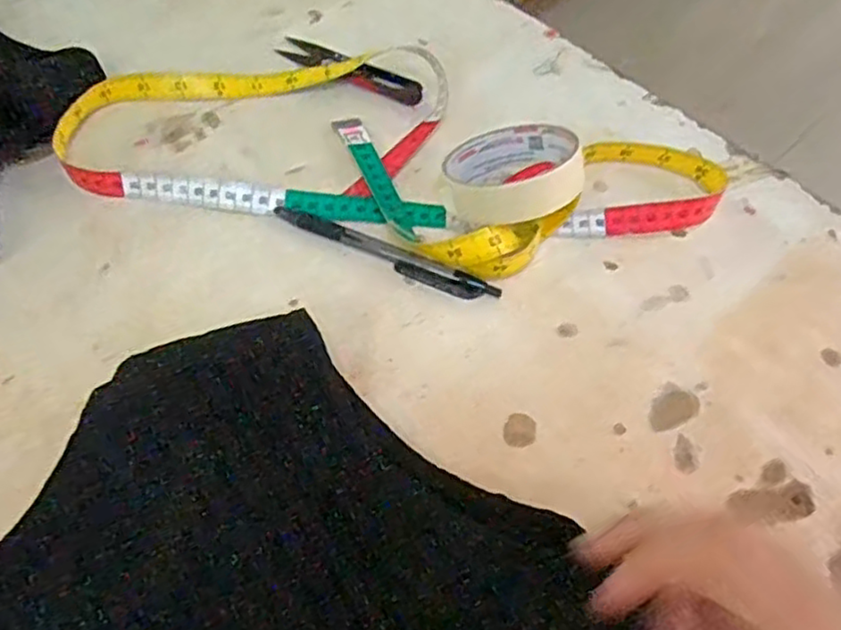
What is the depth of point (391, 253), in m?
0.41
